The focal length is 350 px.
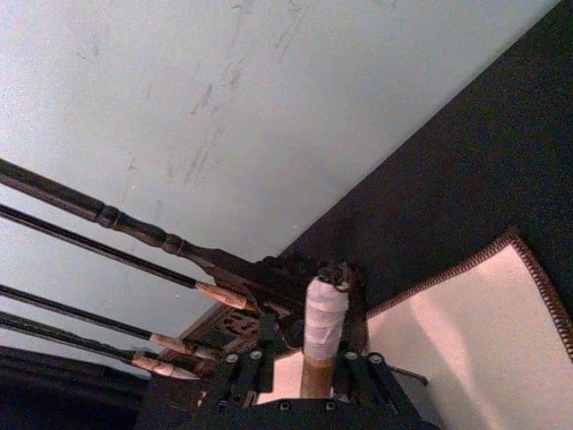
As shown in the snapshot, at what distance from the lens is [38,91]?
0.33m

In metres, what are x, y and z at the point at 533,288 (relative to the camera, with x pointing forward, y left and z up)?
(0.179, -0.127, -0.038)

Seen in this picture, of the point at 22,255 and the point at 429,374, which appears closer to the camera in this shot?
the point at 429,374

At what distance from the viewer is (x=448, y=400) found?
7.64 inches

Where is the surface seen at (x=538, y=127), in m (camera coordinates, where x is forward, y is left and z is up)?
(0.217, -0.158, 0.055)

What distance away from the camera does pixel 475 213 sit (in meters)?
0.23

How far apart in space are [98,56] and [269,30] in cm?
15.1

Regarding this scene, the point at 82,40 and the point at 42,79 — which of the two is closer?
the point at 82,40

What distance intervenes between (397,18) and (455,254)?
0.592 ft

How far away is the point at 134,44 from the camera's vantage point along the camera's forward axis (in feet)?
0.96

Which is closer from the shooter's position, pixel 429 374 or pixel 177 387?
pixel 429 374

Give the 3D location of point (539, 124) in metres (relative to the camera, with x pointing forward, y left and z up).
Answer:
(0.218, -0.159, 0.056)

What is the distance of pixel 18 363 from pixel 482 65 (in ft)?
3.77

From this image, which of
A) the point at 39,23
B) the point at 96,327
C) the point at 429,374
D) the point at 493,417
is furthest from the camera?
the point at 96,327

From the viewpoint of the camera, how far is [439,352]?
0.693 ft

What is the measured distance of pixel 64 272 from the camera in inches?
23.44

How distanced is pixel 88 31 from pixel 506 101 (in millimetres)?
330

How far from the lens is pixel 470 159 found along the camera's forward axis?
0.839 ft

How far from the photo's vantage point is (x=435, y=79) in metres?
0.30

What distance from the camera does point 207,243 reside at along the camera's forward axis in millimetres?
499

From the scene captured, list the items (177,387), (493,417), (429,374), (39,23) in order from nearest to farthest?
(493,417)
(429,374)
(39,23)
(177,387)

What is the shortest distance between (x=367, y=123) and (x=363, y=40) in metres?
0.08

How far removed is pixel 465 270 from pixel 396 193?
0.12 metres
